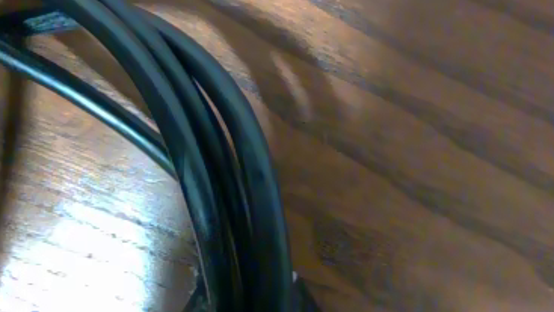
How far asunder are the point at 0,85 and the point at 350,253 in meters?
0.079

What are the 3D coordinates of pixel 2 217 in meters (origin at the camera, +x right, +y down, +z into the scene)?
(-0.057, 0.013, 0.097)

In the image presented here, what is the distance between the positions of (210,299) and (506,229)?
0.060m

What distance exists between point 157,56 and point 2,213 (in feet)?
0.154

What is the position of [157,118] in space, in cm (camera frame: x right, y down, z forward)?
(-2.2, -0.7, 8.7)

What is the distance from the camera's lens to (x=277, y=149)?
98 millimetres

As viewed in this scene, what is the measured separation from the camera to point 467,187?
0.328ft

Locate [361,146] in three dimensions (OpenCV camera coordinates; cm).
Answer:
(1.6, -0.2, 9.9)

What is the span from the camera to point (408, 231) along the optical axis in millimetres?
100

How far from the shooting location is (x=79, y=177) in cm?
9.7

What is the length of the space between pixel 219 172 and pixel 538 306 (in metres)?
0.069

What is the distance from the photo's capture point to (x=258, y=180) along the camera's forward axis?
0.293 feet

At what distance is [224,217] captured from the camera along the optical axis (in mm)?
89

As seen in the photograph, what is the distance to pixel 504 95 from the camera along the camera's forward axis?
9.9cm

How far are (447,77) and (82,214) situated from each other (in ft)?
0.256

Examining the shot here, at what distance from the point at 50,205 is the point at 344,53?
0.219 ft

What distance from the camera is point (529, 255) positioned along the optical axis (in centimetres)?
10.1

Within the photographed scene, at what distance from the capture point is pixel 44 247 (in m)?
0.097
